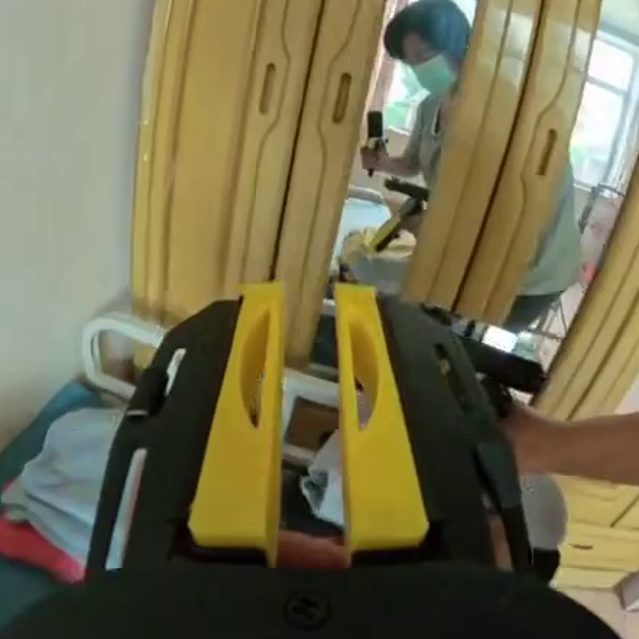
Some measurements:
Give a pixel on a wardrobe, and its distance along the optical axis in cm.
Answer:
(304, 31), 77.9 centimetres
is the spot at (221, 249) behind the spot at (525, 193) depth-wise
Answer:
Yes
